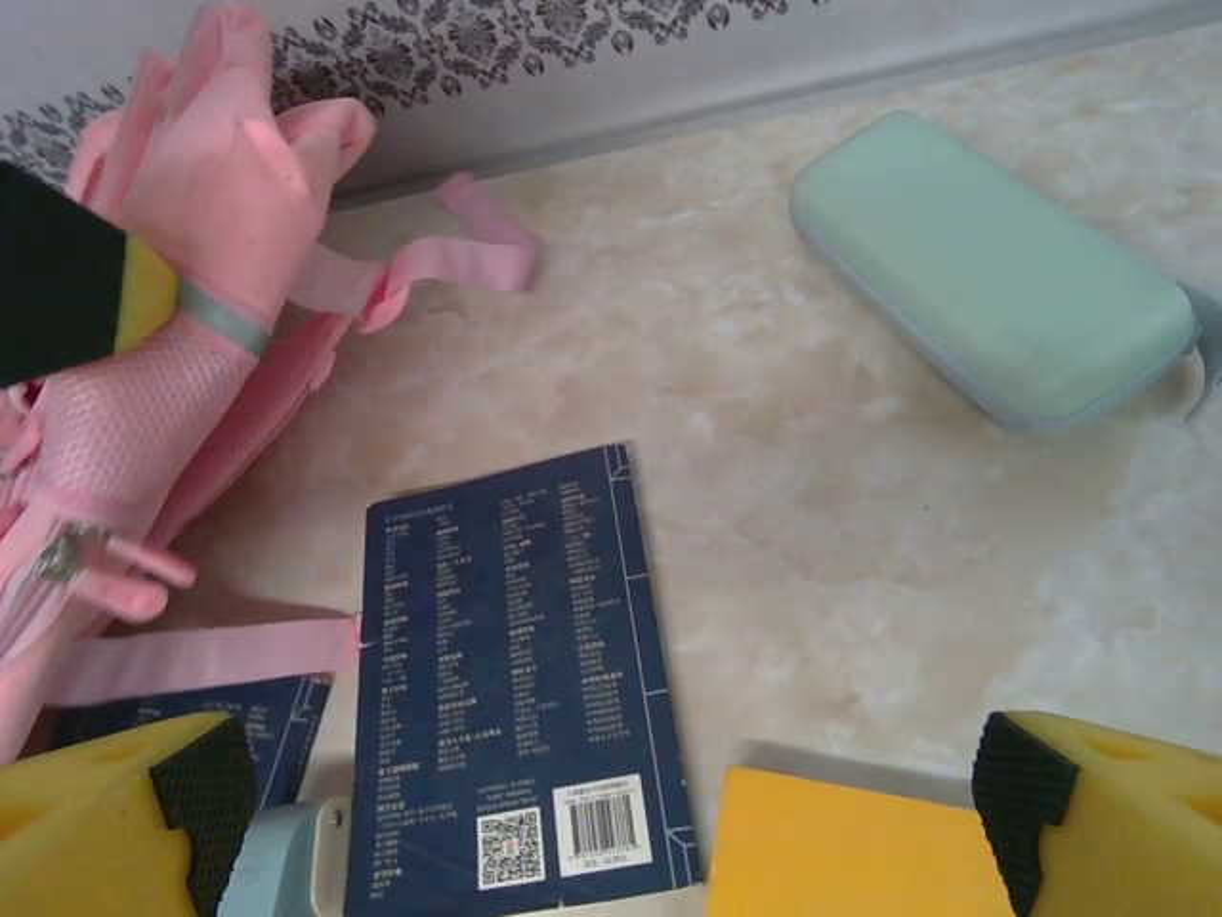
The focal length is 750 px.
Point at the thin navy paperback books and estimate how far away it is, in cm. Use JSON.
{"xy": [506, 669], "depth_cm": 30.8}
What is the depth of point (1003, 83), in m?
0.41
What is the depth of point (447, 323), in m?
0.45
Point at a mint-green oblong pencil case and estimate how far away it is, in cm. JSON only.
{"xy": [993, 268], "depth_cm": 29.4}
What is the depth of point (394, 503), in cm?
36.7
